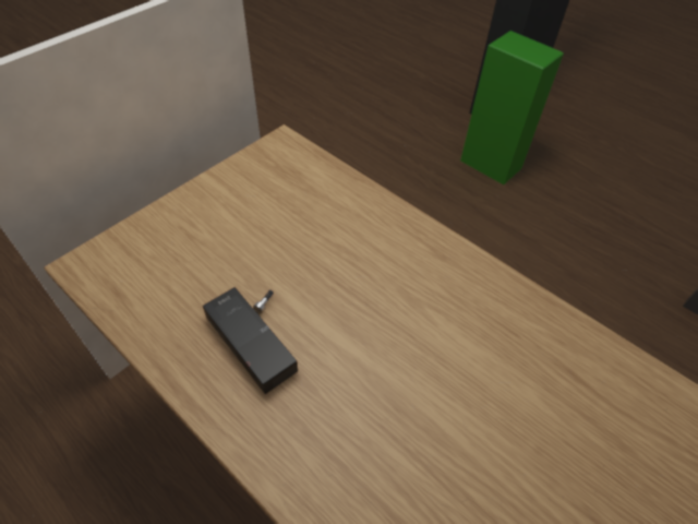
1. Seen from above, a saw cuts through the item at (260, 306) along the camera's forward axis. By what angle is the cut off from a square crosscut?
around 63°
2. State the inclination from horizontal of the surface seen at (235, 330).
around 0°
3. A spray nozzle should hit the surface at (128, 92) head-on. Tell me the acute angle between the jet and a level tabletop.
around 0°
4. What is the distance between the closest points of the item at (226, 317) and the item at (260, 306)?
around 8 mm
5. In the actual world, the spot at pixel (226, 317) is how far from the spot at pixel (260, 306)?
around 69 mm
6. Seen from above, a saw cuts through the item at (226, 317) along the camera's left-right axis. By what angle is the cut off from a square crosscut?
around 41°
